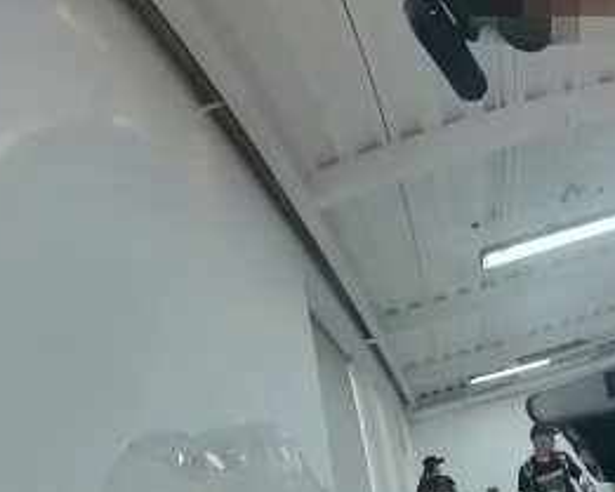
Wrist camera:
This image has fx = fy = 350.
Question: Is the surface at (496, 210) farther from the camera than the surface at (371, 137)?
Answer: Yes

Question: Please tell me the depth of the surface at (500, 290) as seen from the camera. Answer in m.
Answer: About 3.09 m

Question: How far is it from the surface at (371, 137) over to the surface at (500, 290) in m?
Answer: About 2.14 m

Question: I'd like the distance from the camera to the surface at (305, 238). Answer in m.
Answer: About 2.24 m

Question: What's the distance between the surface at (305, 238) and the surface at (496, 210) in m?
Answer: About 1.32 m

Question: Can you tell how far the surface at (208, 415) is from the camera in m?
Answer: About 0.73 m

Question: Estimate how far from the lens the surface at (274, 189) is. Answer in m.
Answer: About 1.96 m

